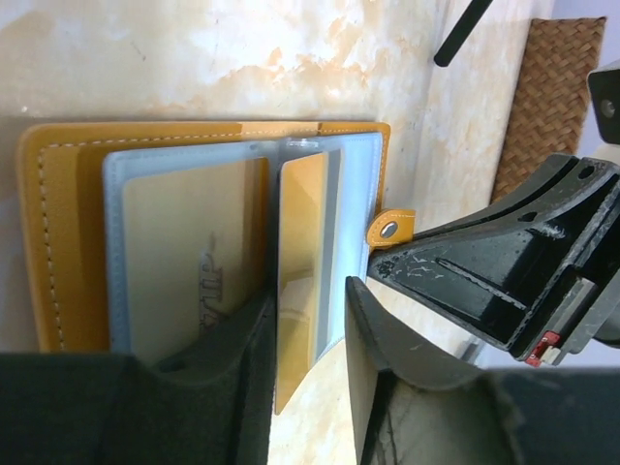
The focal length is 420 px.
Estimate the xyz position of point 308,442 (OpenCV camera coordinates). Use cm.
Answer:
(-0.1, 10.8, 21.4)

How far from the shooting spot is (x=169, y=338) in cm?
10.7

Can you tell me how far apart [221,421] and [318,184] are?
0.322 feet

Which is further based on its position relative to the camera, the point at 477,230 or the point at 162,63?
the point at 477,230

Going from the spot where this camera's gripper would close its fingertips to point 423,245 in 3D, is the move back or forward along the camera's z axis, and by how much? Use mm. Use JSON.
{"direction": "forward", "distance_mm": 59}

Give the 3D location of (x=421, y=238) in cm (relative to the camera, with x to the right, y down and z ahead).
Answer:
(5.8, 0.3, 21.5)

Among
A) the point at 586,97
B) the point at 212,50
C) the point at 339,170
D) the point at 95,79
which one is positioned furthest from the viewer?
the point at 586,97

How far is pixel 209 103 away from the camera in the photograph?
11.3cm

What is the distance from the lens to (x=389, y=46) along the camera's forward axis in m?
0.198

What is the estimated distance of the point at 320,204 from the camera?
0.152 metres

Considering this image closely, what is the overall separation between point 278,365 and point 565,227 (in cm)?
14.9

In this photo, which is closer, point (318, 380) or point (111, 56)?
point (111, 56)

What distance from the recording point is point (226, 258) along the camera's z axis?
121 mm

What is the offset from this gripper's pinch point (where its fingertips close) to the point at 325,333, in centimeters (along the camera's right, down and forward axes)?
(0.6, 2.4, 2.9)

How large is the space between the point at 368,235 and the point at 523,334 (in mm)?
91

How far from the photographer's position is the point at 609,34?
0.678 meters

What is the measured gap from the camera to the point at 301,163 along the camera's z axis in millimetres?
135

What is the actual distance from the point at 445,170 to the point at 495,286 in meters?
0.136

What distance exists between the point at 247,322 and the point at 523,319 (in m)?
0.156

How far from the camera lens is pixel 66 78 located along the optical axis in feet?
0.267

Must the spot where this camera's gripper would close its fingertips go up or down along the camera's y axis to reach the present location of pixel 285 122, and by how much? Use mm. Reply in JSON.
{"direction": "up", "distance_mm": 56}

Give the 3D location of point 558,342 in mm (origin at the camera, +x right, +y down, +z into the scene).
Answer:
(117, 52, 195)

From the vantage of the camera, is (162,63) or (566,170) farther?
(566,170)

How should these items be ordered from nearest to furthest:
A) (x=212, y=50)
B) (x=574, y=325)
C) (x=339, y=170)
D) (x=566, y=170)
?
(x=212, y=50) → (x=339, y=170) → (x=574, y=325) → (x=566, y=170)

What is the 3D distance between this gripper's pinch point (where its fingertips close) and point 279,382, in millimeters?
35

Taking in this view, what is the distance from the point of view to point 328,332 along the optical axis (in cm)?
18.1

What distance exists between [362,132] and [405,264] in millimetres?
71
